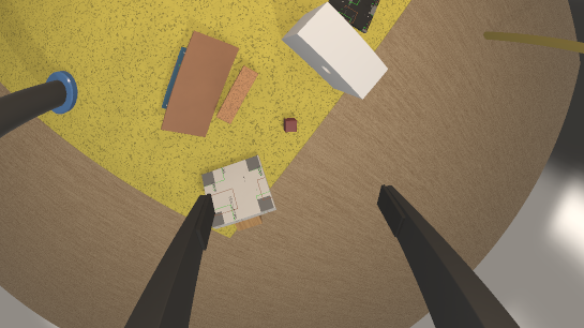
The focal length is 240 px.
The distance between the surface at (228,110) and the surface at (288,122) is 11.2 cm.
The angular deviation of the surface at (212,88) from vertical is 64 deg.
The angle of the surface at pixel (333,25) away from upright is 90 deg.
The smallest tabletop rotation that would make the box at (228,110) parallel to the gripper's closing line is 58 deg.
